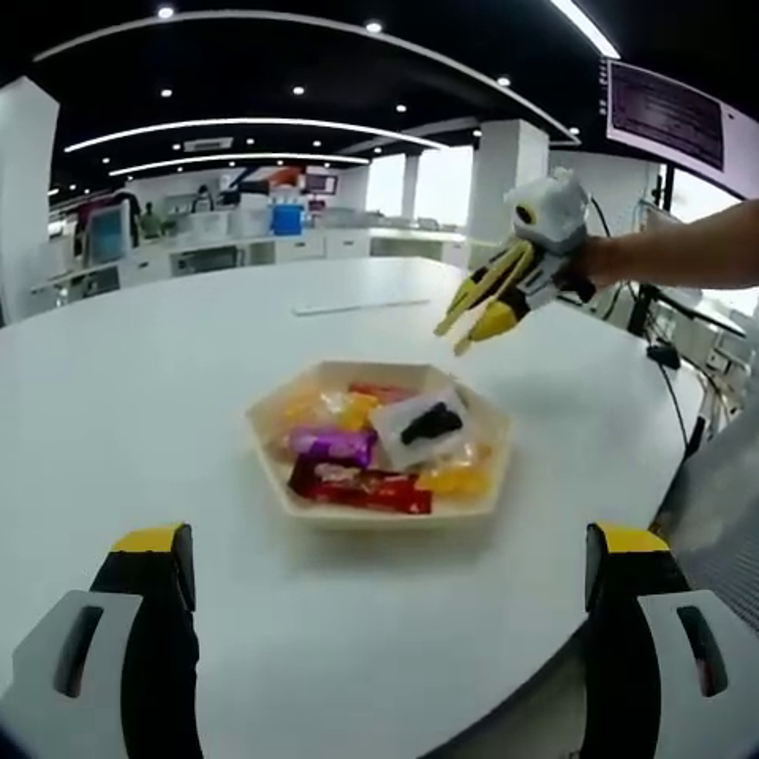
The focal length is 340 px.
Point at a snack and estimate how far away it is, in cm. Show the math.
Position in the image: (321, 481)
Edges: (291, 475), (430, 499)
Apparent size = √((430 - 291)² + (499 - 475)²) = 141 px
Physical size ≈ 9.4 cm
Distance = focal length × physical size / apparent size = 340 × 9.4 / 141 = 22.7 cm
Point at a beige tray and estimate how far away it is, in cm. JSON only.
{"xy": [332, 375], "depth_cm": 33.4}
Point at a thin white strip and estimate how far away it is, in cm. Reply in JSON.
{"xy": [241, 119], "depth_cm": 340.1}
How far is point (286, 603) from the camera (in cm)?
14.8
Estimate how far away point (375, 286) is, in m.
0.80
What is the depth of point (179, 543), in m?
0.08
